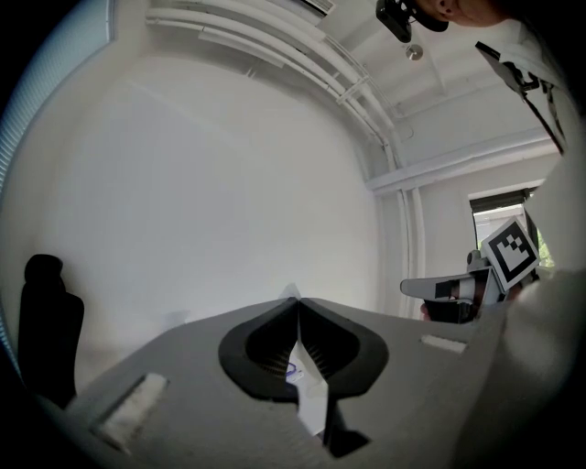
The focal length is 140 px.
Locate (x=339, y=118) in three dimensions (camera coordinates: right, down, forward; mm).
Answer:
(583, -1466, 1451)

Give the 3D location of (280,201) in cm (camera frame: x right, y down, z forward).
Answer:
(-8.2, -17.8, 81.7)

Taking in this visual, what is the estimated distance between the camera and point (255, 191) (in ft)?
2.392

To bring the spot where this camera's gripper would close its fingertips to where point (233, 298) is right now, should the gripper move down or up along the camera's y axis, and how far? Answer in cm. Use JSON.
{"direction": "down", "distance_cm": 27.2}

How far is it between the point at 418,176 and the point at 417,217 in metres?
0.452

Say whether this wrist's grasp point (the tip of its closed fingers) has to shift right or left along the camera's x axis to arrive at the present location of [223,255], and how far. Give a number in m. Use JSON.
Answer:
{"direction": "left", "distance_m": 0.339}

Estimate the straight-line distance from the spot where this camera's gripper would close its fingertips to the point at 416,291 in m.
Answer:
0.176

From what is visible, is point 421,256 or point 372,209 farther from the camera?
point 372,209

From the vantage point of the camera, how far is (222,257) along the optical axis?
1.964ft

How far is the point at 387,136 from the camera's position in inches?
54.41

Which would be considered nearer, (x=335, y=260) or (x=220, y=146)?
(x=220, y=146)

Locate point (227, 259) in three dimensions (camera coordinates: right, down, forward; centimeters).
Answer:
(-31.7, 13.5, 61.2)

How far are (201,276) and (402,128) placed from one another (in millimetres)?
2839

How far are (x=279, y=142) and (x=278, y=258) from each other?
0.783m

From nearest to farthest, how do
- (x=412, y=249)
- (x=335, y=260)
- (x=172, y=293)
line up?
(x=172, y=293)
(x=335, y=260)
(x=412, y=249)

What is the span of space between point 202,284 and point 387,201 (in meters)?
2.093

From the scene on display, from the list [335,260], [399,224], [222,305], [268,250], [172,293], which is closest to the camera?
[172,293]

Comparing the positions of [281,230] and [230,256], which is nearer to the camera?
[230,256]

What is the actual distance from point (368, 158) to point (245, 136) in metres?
1.770

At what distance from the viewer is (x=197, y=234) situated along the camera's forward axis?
1.787ft

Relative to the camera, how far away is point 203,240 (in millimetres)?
560

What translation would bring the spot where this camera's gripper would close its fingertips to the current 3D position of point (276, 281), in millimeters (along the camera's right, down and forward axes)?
(-110, 228, 633)

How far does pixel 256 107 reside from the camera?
2.573 feet

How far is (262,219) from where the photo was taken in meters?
0.737

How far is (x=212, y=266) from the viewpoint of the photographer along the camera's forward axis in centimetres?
57.0

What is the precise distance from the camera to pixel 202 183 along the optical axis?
22.63 inches

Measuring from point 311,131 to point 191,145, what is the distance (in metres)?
0.984
